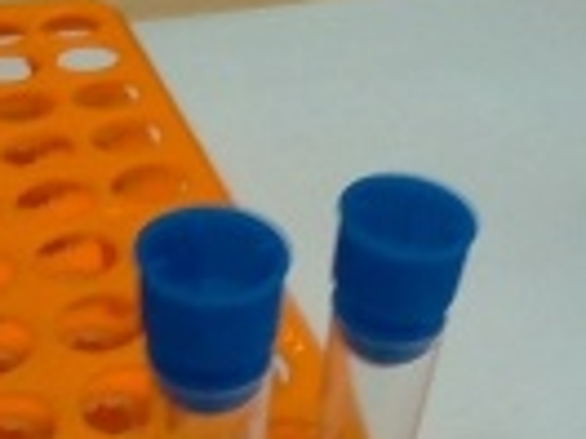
Seen from the camera, point (321, 197) lies at a depth of 32 centimeters.
By my estimate, point (384, 432) is 13 centimeters from the camera.
From the viewpoint of this photo, point (450, 325) is 27 centimeters away.
Straight-line distance, point (348, 152) to point (193, 396): 24 centimeters.
The distance between the camera and point (397, 427) comes out to 13 centimeters.
